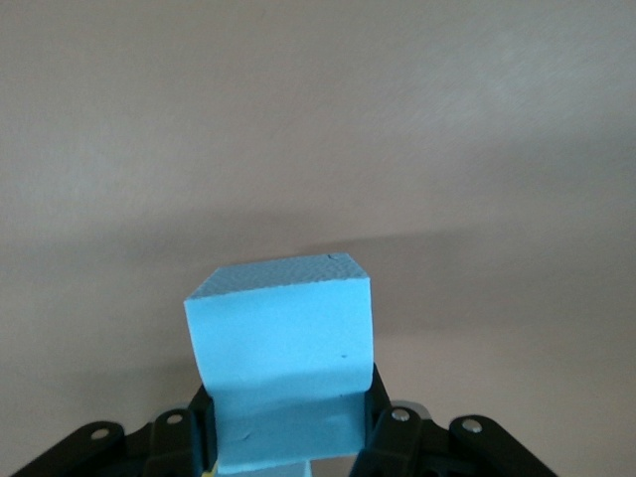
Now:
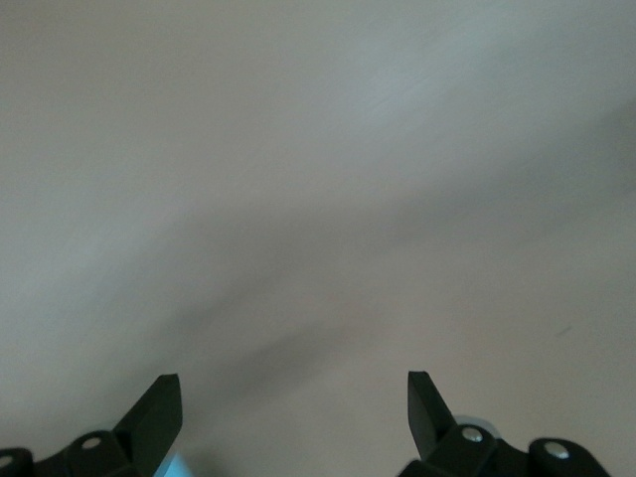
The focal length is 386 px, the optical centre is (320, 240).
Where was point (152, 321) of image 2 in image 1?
[326, 167]
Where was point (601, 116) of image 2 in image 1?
out of view
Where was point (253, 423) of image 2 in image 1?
[402, 341]
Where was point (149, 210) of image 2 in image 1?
[380, 14]
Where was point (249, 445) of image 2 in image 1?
[385, 368]
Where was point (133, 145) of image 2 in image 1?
out of view
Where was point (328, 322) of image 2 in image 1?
[548, 235]
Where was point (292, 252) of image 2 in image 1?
[541, 128]
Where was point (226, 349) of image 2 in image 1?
[406, 232]
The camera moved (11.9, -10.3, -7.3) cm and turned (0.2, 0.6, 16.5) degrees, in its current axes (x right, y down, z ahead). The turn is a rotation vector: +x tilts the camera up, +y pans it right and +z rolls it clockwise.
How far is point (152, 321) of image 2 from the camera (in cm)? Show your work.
Same point in image 1: (326, 167)
Lens distortion: small
With the camera's turn undone = (326, 167) rotated by (-0.2, -0.6, -16.5) degrees = (301, 170)
Shift in y = 170 - 321 = -151 px
Pixels from centre = 170 - 240 = -70 px
Depth = (focal length * move down - pixels from centre * move ahead) / shift = (386 * (-10.3) - (-70) * (-7.3)) / (-151) = (-3975.8 - 511) / (-151) = -4486.8 / (-151) = 29.7 cm
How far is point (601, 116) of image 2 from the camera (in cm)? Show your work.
Same point in image 1: out of view, so can't triangulate
Estimated depth ~ 27.2 cm
